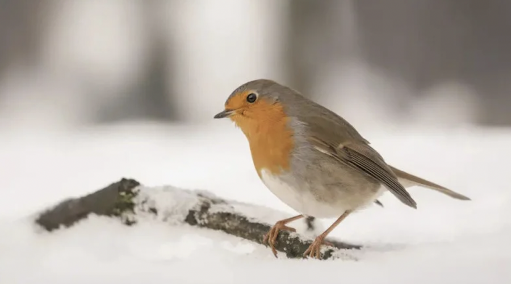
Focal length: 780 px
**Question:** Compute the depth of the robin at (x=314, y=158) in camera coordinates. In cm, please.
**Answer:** 36.4 centimeters

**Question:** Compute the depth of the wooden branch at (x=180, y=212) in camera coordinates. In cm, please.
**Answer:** 38.9 centimeters

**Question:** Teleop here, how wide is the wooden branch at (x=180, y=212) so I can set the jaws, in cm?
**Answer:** 1.7 centimeters

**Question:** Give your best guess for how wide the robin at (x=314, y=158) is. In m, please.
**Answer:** 0.070 meters

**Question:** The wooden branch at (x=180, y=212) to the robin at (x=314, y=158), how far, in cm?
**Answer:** 7.5 centimeters

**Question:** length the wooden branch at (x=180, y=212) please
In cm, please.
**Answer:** 16.1 centimeters

